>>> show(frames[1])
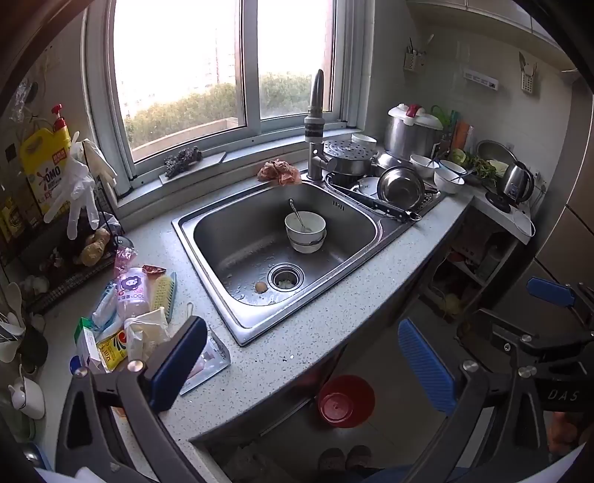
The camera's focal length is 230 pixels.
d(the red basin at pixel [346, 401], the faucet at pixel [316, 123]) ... 1030 mm
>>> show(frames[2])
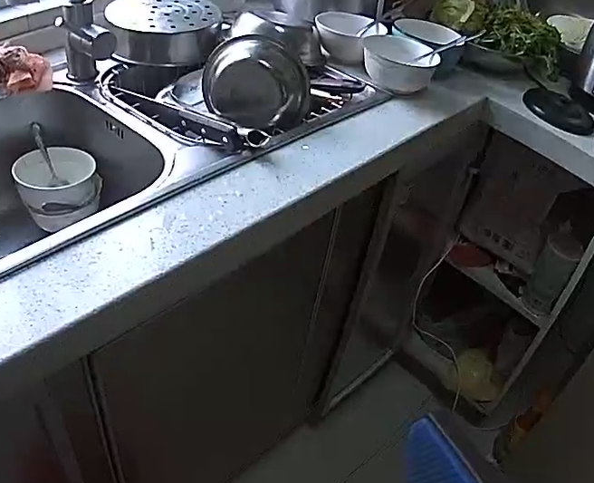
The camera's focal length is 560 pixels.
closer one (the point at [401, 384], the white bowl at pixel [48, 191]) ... the white bowl at pixel [48, 191]
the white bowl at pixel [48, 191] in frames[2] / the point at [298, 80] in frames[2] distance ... 368 mm
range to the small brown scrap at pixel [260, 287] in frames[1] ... 640 mm
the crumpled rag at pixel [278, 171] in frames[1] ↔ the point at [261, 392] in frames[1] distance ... 601 mm
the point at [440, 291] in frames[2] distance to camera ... 1304 mm
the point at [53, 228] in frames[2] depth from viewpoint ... 750 mm
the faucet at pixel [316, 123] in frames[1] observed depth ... 418 mm
